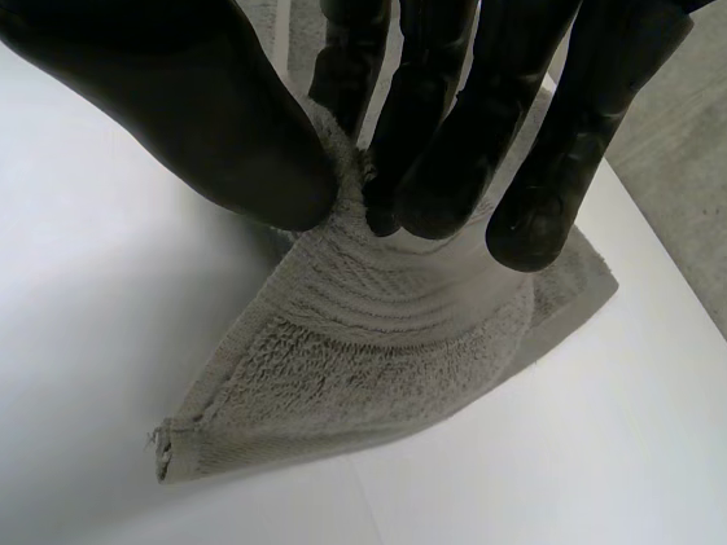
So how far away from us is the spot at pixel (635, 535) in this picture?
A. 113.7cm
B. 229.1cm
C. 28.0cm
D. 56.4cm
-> C
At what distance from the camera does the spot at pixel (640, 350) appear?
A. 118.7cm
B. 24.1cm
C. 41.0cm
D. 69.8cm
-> C
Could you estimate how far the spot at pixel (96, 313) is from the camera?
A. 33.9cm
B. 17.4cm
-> B
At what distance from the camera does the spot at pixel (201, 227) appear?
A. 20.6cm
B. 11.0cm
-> A
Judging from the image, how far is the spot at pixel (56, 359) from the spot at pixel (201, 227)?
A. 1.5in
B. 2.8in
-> B
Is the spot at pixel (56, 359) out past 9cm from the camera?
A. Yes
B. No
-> A
